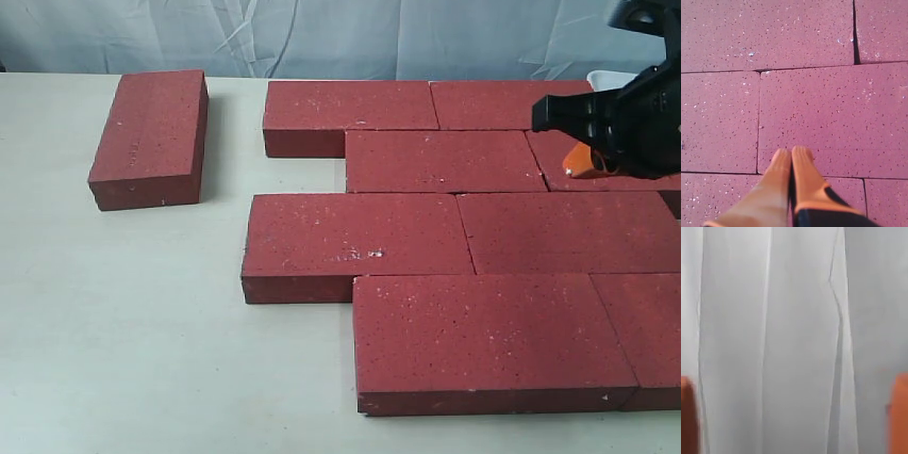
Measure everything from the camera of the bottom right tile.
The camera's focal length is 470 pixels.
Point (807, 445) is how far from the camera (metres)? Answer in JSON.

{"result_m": 0.764}

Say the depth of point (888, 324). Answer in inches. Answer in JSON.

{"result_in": 30.9}

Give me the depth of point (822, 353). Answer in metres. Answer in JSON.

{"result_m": 0.773}

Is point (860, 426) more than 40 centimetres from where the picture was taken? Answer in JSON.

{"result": true}

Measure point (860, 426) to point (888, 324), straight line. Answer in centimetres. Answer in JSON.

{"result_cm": 17.1}

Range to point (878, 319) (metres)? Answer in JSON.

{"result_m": 0.784}

